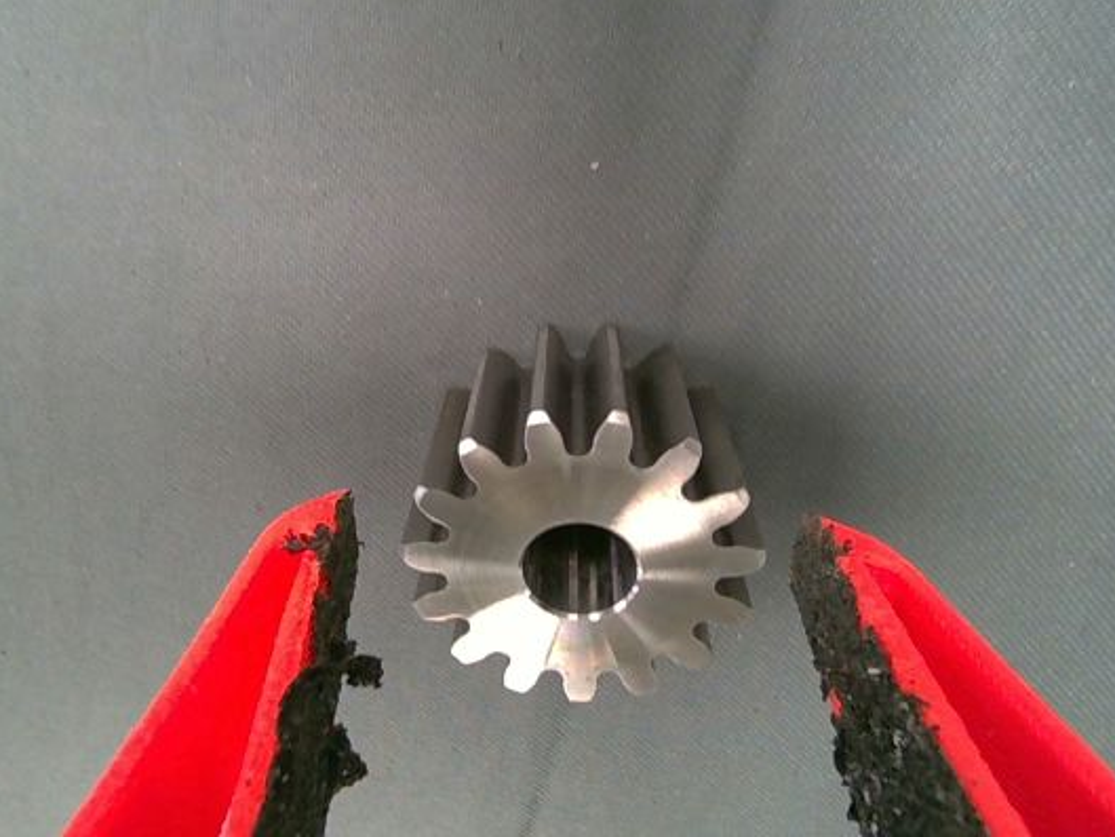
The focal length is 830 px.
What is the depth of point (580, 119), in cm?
11.9
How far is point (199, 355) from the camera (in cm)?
14.1
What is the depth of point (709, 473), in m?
0.102
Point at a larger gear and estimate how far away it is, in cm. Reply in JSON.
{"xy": [578, 544], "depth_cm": 11.1}
